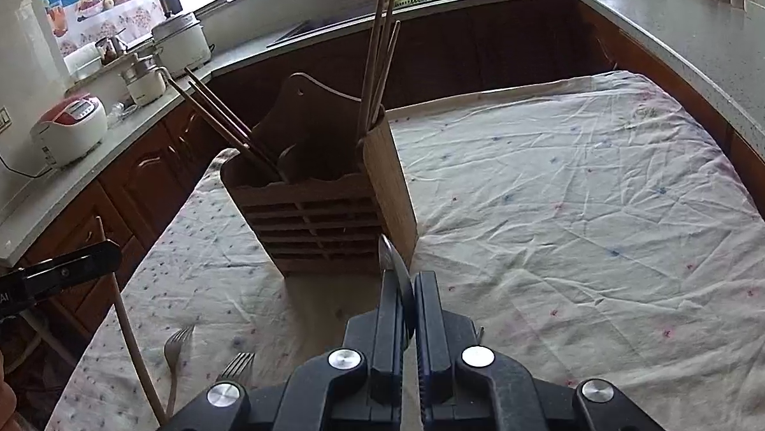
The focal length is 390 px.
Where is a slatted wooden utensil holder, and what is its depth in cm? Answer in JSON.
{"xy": [343, 192], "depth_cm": 30.7}
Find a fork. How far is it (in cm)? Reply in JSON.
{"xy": [173, 345], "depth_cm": 32.5}
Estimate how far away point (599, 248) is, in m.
0.312
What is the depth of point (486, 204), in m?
0.406
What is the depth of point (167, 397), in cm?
28.3
